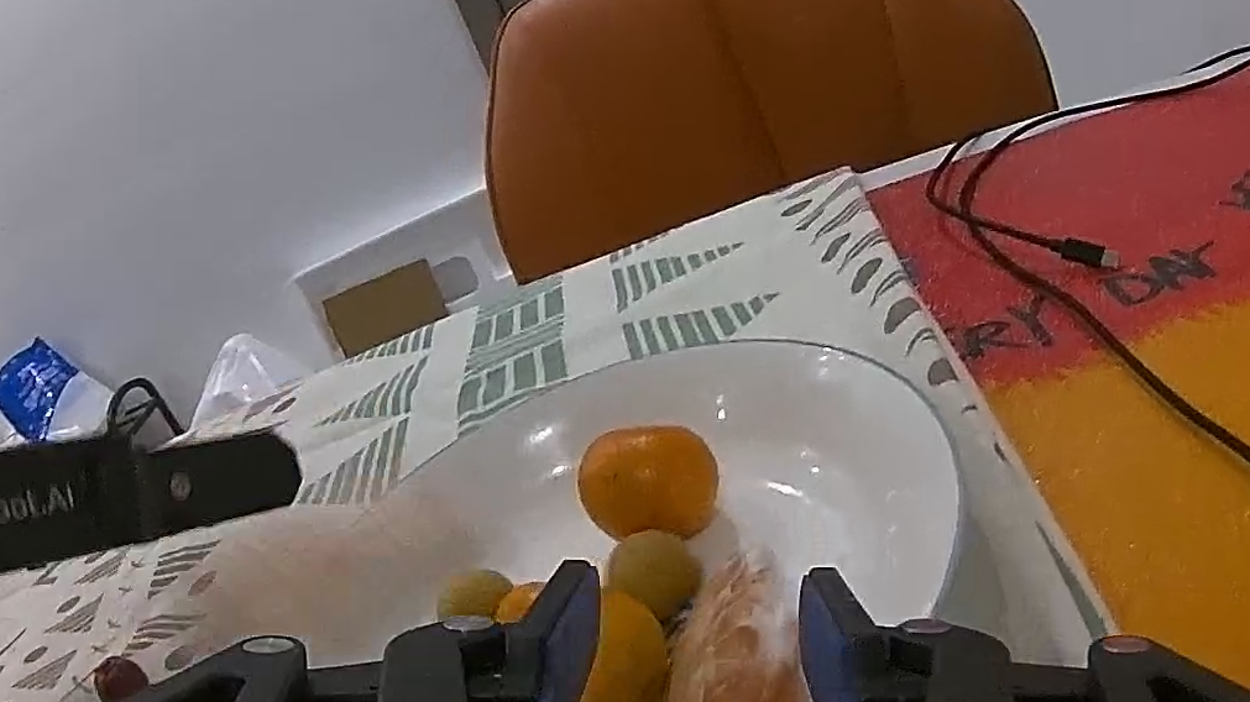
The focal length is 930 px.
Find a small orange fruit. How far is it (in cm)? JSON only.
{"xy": [650, 476], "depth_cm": 27.2}
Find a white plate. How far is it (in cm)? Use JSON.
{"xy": [836, 460], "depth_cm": 26.6}
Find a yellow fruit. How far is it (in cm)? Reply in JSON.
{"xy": [629, 666], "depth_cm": 21.7}
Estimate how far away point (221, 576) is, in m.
0.376
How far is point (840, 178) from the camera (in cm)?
50.9
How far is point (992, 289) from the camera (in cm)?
37.1
